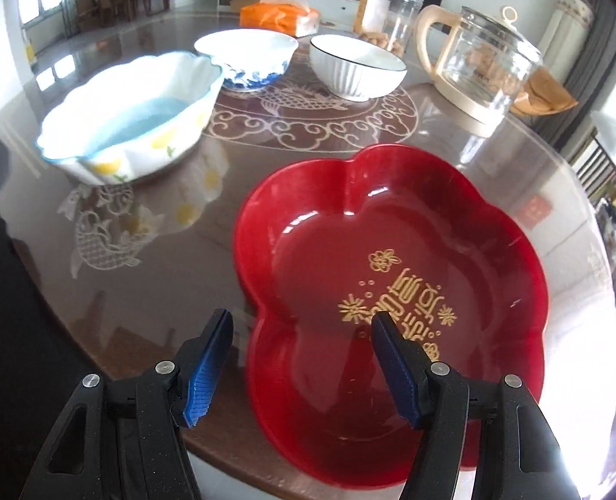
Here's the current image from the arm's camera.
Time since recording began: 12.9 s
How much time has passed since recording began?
12.9 seconds

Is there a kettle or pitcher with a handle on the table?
Yes, there is.

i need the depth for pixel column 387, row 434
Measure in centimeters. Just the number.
10

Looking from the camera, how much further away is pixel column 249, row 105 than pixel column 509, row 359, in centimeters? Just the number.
13

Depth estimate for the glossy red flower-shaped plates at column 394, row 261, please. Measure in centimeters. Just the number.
15

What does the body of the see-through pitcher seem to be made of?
Clear glass

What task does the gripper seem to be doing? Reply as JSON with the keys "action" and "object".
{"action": "grasping or placing", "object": "red flower-shaped dish"}

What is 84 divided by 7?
12

